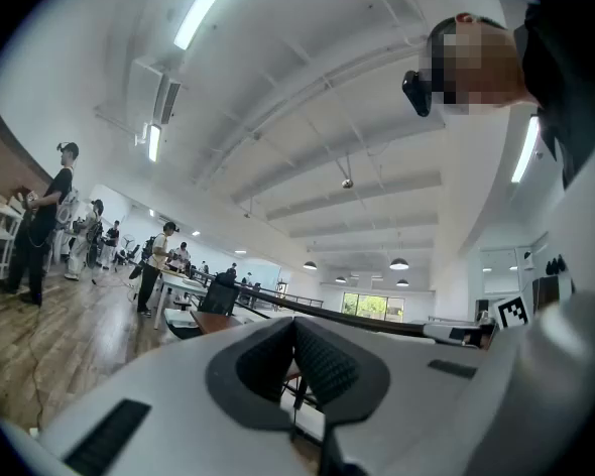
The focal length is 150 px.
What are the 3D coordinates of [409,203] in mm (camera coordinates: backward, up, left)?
(-3361, 896, -2865)

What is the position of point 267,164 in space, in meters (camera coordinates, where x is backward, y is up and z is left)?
(-3.196, 1.655, 0.657)

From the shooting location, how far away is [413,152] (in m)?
2.26

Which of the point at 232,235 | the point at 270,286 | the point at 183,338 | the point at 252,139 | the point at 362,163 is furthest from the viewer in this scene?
the point at 270,286

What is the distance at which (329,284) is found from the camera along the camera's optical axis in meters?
5.92

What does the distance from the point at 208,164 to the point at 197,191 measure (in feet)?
3.76

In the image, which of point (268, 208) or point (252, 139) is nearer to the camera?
point (252, 139)

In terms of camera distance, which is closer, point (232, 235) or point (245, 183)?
point (245, 183)

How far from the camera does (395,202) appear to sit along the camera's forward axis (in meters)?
3.49

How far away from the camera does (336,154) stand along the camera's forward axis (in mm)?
2593

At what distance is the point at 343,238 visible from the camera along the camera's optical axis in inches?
215.81

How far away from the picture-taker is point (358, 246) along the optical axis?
5497 millimetres

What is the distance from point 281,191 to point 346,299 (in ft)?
14.96

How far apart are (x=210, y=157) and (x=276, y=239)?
3.81 meters

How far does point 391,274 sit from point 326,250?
2887 mm

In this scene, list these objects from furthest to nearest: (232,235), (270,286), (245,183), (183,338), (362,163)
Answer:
(270,286) → (232,235) → (245,183) → (362,163) → (183,338)

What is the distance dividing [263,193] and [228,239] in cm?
188.0

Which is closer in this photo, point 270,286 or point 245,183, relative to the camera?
point 245,183

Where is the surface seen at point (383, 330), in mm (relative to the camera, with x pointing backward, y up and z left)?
(-795, -574, -547)

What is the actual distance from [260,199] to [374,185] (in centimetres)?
328.4

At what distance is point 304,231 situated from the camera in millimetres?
5988

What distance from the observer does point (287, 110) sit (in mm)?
1872

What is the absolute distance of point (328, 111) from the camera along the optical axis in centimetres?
194.4
